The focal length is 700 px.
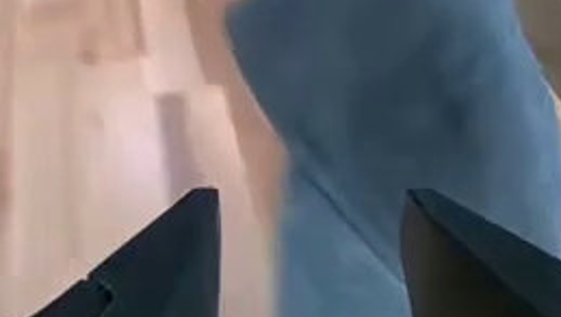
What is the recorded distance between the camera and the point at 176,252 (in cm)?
8.1

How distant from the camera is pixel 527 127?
0.650 ft

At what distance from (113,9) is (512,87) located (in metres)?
0.370

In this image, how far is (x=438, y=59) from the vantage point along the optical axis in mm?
195

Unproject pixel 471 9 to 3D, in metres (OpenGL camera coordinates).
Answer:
(0.051, 0.040, -0.189)

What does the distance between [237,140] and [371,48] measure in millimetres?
230

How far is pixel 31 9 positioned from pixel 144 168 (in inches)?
7.06

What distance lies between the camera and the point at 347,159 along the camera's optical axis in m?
0.212

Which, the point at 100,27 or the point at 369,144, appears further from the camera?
the point at 100,27

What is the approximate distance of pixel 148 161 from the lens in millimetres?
413

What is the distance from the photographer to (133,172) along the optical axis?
1.334 ft

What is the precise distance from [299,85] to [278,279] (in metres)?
0.173

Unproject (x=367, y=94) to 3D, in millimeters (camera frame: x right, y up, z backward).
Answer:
(25, 19, -207)

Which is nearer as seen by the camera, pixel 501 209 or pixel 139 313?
pixel 139 313

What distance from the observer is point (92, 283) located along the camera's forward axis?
74mm

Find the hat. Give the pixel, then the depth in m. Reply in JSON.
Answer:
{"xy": [403, 116], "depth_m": 0.205}

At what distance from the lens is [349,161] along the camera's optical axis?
212 millimetres

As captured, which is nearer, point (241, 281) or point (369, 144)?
point (369, 144)
